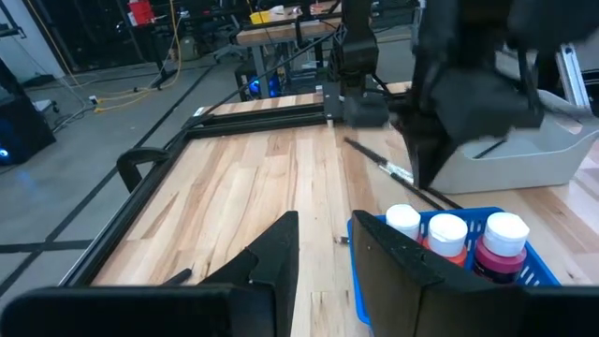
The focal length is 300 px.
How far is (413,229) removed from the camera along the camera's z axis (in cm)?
24.2

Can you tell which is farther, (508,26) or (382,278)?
(508,26)

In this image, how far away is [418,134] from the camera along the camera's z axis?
28.2 centimetres

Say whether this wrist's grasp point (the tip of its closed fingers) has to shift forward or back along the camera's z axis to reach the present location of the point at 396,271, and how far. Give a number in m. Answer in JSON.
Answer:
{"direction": "back", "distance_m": 0.041}

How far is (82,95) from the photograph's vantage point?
403.1 centimetres

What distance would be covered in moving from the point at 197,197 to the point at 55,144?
11.208ft

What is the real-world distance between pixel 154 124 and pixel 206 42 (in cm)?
218.4

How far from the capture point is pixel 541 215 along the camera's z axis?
354mm

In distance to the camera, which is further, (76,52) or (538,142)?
(76,52)

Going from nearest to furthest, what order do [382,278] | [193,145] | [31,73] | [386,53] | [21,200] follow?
[382,278] → [193,145] → [21,200] → [386,53] → [31,73]

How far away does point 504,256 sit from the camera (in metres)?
0.227

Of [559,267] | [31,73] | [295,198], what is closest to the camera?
[559,267]

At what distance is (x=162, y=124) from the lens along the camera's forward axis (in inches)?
116.32

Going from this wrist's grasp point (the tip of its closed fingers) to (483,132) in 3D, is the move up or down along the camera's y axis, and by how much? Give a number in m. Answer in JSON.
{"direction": "up", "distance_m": 0.048}

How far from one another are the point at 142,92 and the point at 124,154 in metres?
3.845

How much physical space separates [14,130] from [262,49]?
258.1cm

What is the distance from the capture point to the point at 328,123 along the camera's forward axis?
61.9 cm

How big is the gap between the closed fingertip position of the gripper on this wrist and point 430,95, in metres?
0.199

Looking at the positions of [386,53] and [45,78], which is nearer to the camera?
[386,53]

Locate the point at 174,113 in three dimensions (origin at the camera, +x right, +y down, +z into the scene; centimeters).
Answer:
(-131.5, -59.9, 313.6)

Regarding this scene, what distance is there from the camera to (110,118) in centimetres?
339.7

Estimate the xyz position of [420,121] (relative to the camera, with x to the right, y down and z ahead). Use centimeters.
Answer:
(11.0, -4.6, 27.8)

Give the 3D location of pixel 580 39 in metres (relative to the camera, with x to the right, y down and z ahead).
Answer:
(0.165, -0.078, 0.178)

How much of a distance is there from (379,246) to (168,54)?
199.88 inches

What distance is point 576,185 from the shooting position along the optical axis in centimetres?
38.5

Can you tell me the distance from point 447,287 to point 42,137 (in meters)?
3.944

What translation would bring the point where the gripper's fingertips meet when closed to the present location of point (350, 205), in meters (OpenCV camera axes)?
(0.058, 0.028, 0.308)
